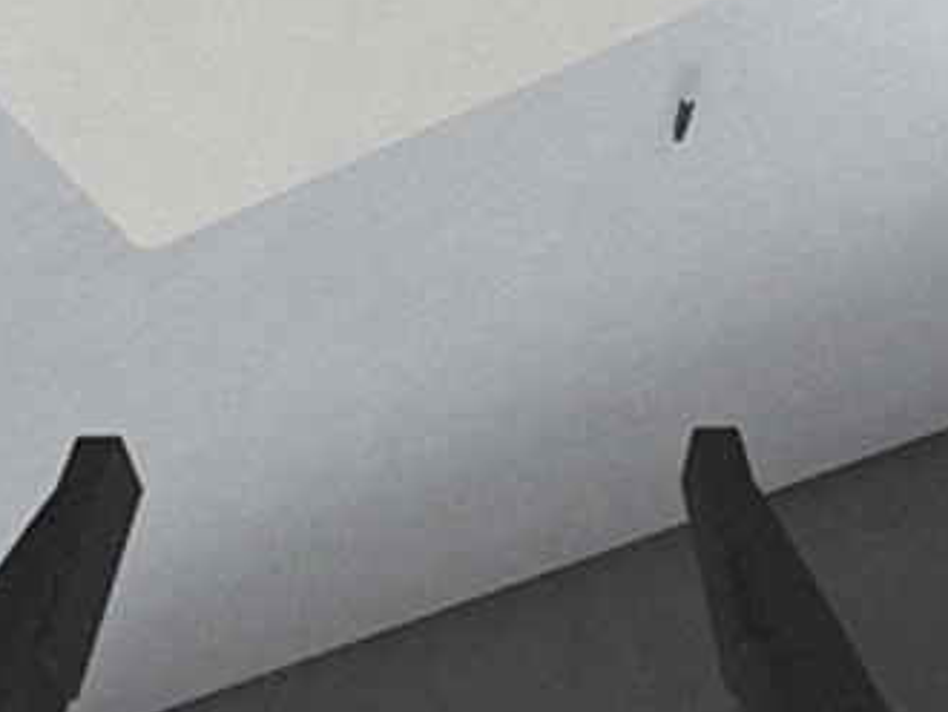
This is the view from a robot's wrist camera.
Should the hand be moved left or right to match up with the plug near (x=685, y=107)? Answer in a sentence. In the photo, the plug near (x=685, y=107) is found to the right of the gripper.
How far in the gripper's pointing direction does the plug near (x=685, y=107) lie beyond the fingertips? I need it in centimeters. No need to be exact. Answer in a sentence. Projected onto the approach axis, the distance from the fingertips to the plug near (x=685, y=107) comes to 29 centimeters.
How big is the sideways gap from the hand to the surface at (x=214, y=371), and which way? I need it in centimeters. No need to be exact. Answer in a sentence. The side offset from the fingertips to the surface at (x=214, y=371) works out to 14 centimeters to the left.
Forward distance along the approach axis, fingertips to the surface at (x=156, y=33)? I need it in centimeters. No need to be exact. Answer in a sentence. The gripper's remaining advance to be level with the surface at (x=156, y=33) is 29 centimeters.
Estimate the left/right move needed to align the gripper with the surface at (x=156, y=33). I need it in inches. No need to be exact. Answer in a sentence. I need to move sideways to line up with the surface at (x=156, y=33), and the move is 5 inches to the left.
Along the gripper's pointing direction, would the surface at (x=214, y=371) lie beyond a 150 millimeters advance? yep
